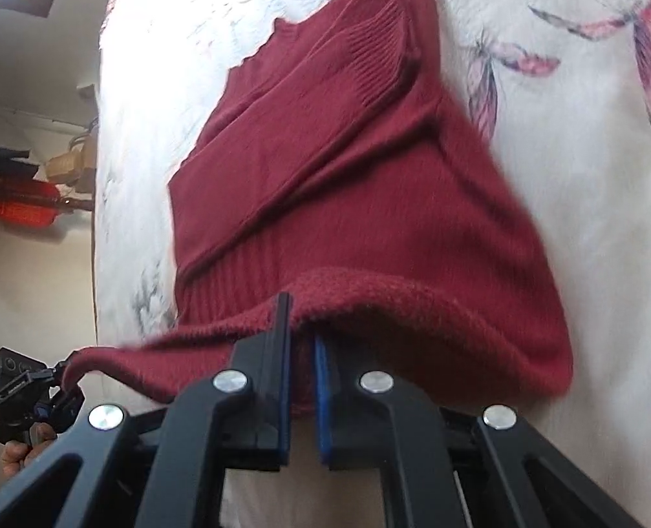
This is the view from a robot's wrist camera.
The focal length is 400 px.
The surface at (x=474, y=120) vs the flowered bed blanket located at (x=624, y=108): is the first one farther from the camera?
yes
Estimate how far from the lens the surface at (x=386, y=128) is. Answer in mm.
292 millimeters
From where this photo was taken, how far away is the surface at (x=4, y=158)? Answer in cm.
151.6 centimeters
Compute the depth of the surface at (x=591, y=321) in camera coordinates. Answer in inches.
7.9 inches
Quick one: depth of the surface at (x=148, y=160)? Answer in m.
0.740 meters
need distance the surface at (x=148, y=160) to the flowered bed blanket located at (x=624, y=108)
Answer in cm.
79.8 centimeters
